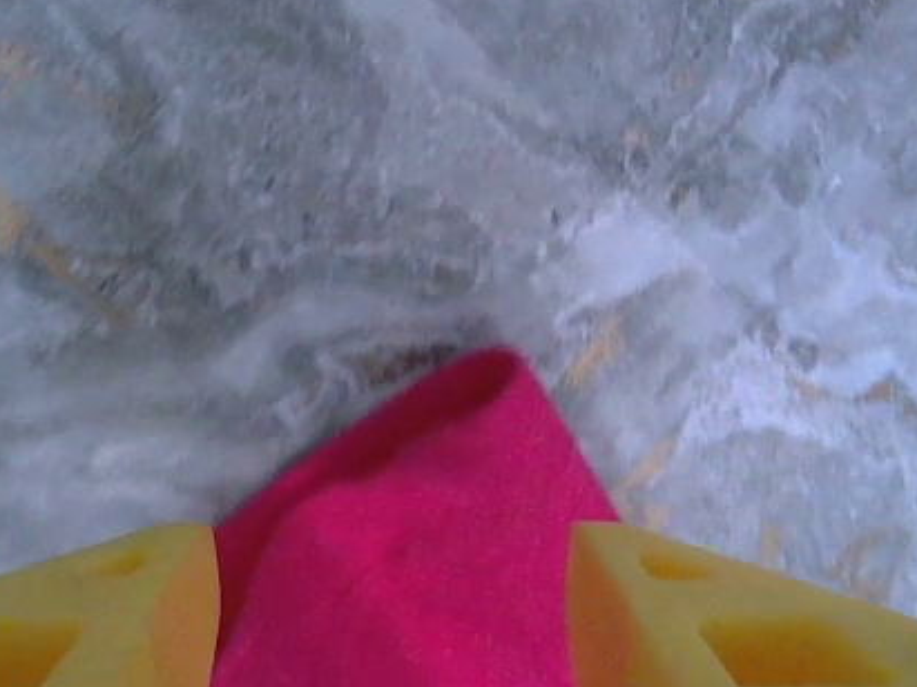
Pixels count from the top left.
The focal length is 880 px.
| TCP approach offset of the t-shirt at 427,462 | 1.0 in |
